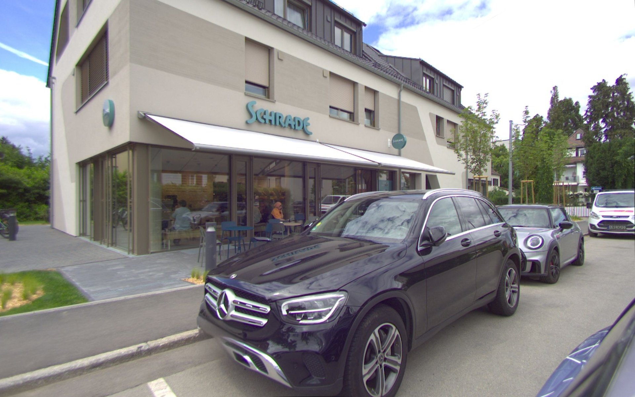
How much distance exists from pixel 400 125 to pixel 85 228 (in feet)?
47.1

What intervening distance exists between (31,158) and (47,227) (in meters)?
34.4

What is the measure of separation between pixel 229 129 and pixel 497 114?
12.1 metres

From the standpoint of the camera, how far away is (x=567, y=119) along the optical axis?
79251mm

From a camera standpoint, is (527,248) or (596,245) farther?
(596,245)

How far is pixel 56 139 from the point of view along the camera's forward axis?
50.3 feet

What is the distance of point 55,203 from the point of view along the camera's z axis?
1556 cm

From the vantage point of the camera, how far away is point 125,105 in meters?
7.98

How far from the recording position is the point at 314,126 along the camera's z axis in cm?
1211

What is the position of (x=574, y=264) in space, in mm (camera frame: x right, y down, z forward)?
(6006, 1552, 7543)

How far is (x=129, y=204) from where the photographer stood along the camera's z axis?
813cm

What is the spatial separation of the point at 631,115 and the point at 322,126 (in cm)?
3964

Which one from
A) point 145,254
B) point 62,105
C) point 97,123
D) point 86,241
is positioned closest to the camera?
point 145,254

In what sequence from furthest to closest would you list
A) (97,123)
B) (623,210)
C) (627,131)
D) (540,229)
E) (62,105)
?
(627,131) > (62,105) > (623,210) > (97,123) > (540,229)

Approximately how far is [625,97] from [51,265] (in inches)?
1867

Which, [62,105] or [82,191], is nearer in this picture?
[82,191]

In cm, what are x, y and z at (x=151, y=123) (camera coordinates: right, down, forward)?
(-397, -167, 808)

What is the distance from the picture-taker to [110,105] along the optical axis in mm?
8536

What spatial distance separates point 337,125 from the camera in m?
13.1

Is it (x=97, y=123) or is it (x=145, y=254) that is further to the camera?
(x=97, y=123)

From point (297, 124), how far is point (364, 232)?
7282 millimetres

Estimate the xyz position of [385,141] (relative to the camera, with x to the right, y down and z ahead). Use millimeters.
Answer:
(3400, -2428, 15519)

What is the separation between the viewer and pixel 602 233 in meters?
14.9
